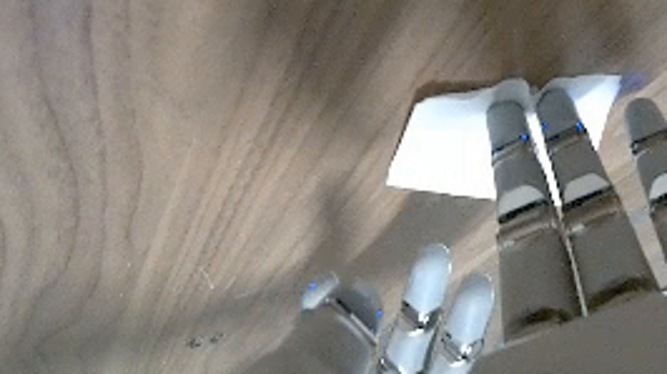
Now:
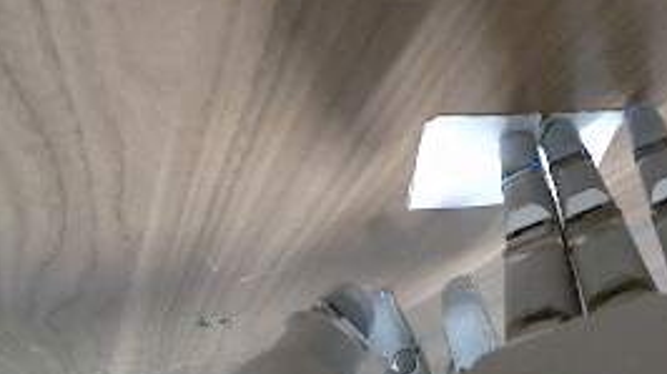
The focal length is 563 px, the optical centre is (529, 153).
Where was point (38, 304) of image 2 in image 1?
[32, 332]
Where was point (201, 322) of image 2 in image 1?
[192, 342]
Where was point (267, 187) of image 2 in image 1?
[273, 201]
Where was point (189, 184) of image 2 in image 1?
[200, 201]
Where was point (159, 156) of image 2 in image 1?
[175, 176]
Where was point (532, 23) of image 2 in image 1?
[526, 40]
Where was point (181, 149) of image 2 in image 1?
[197, 167]
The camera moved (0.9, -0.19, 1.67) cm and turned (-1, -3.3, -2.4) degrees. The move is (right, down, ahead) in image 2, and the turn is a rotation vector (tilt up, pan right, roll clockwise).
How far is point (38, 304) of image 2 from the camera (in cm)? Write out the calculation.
Match in image 1: (32, 332)
Lens distortion: small, but non-square pixels can throw off triangulation
Estimated depth ~ 27.7 cm
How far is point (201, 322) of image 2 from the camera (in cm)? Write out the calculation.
Match in image 1: (192, 342)
Lens distortion: small, but non-square pixels can throw off triangulation
Estimated depth ~ 34.1 cm
